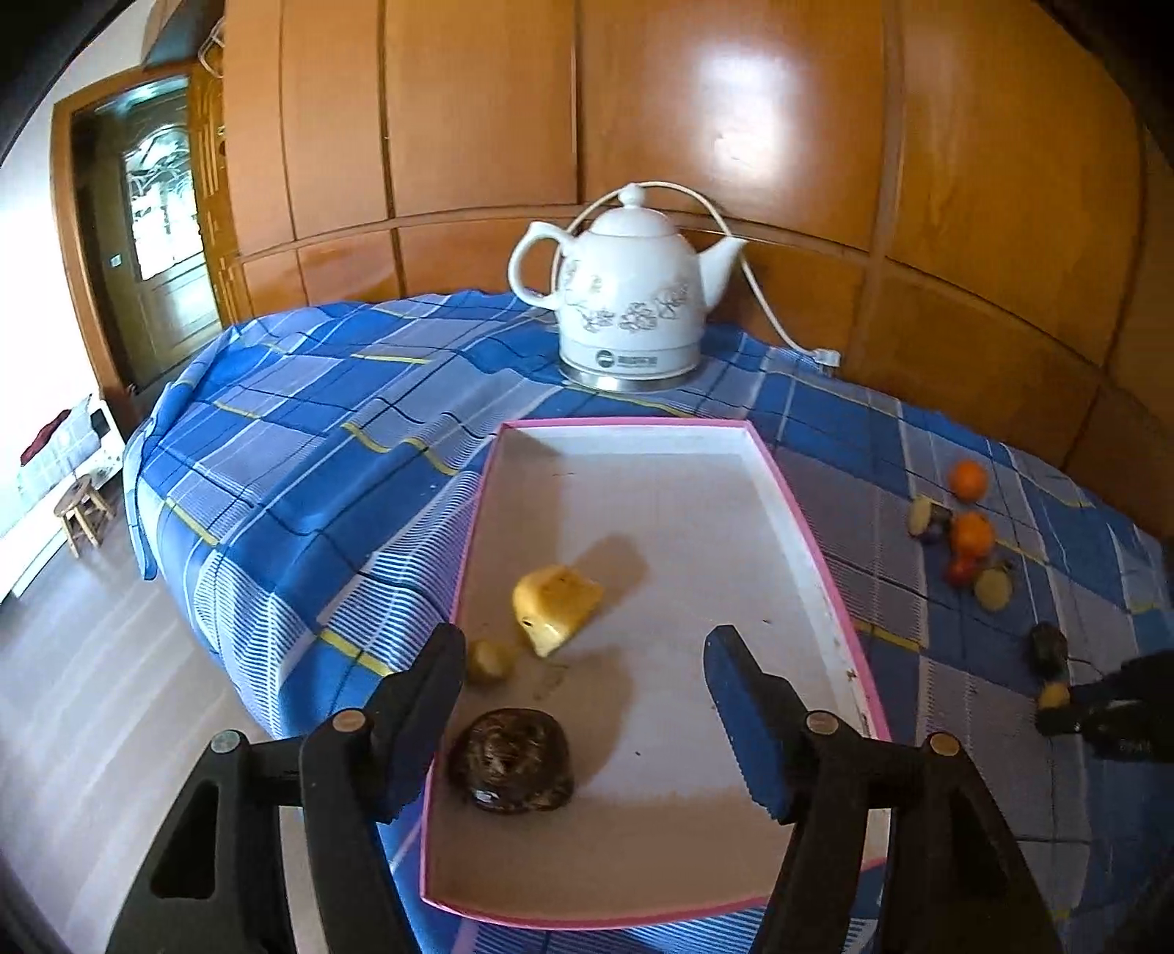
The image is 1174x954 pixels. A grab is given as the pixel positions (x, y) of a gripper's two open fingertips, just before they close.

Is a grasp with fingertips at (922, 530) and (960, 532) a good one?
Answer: No

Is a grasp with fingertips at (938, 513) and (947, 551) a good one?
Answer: Yes

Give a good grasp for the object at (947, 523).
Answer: [[903, 492], [947, 551]]

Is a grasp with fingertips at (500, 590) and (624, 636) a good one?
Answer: Yes

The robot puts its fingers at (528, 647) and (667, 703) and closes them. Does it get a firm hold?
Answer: No

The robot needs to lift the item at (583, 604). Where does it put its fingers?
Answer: [[507, 579], [621, 656]]

